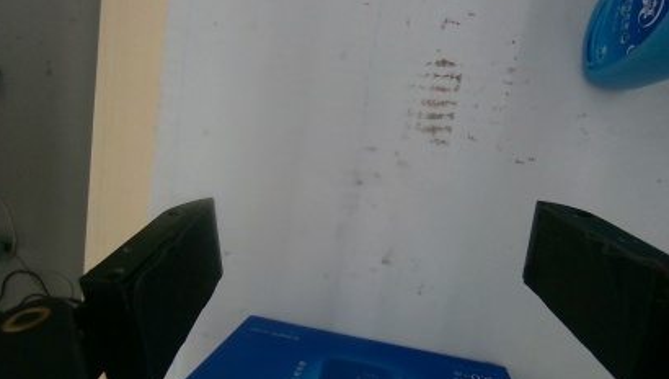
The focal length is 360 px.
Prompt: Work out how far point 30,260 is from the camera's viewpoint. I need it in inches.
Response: 47.5

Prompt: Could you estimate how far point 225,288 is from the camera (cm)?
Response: 35.5

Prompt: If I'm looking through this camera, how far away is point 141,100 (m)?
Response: 0.369

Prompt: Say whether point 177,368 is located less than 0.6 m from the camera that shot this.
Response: Yes.

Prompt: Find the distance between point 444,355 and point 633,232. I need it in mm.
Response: 190

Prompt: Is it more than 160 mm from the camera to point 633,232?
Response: Yes.

